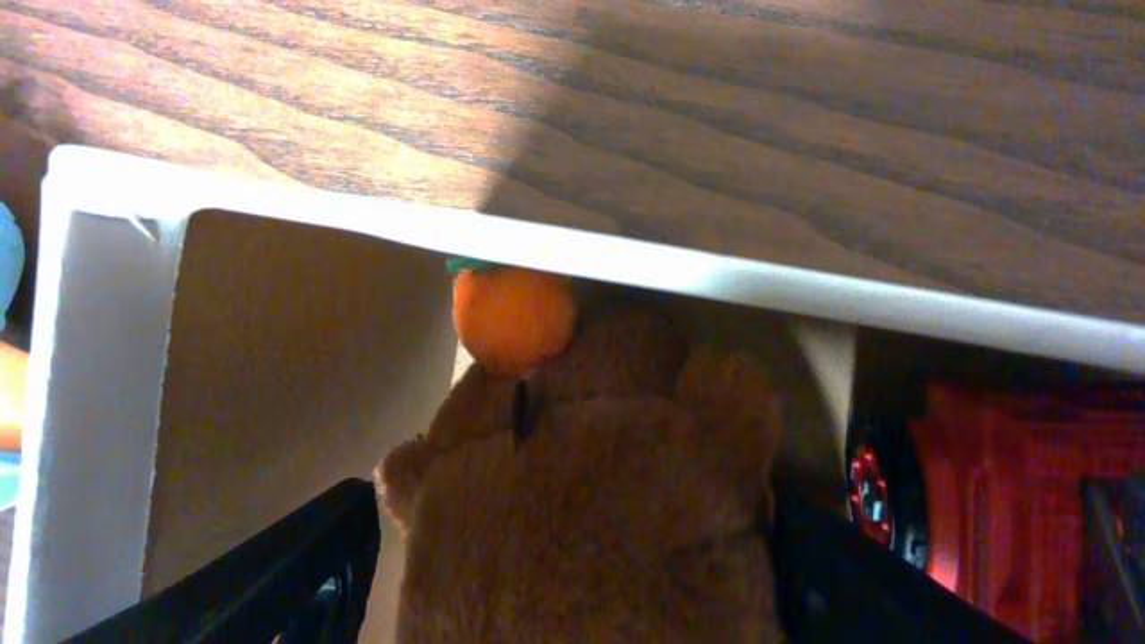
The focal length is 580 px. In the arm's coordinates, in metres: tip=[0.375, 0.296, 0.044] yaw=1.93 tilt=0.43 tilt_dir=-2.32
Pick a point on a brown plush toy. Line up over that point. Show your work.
Brown plush toy: pixel (591, 483)
Going straight down, the gripper lands at: (566, 532)
Offset right in the picture ≈ 0.007 m
Offset up in the picture ≈ 0.012 m
Picture right, in the arm's axes = (cos(yaw), sin(yaw)) = (cos(1.93), sin(1.93)) = (-0.352, 0.936)
Picture up, in the arm's axes = (-sin(yaw), cos(yaw)) = (-0.936, -0.352)
Move = offset right × picture right + offset up × picture up = 0.007 × (-0.352, 0.936) + 0.012 × (-0.936, -0.352) = (-0.014, 0.002) m
New position = tip + move = (0.375, 0.296) + (-0.014, 0.002) = (0.361, 0.298) m
Distance to move = √((-0.014)² + 0.002²) = 0.014 m
Lined up already (within 0.02 m)? 0.014 < 0.02, so yes
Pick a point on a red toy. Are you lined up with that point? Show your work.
Red toy: pixel (1002, 501)
Going straight down, the gripper lands at: (566, 532)
Offset right in the picture ≈ 0.069 m
Offset up in the picture ≈ 0.006 m
Picture right, in the arm's axes = (cos(yaw), sin(yaw)) = (cos(1.93), sin(1.93)) = (-0.352, 0.936)
Picture up, in the arm's axes = (-sin(yaw), cos(yaw)) = (-0.936, -0.352)
Move = offset right × picture right + offset up × picture up = 0.069 × (-0.352, 0.936) + 0.006 × (-0.936, -0.352) = (-0.030, 0.062) m
New position = tip + move = (0.375, 0.296) + (-0.030, 0.062) = (0.345, 0.358) m
Distance to move = √((-0.030)² + 0.062²) = 0.069 m
Lined up (within 0.02 m)? 0.069 ≥ 0.02, so no
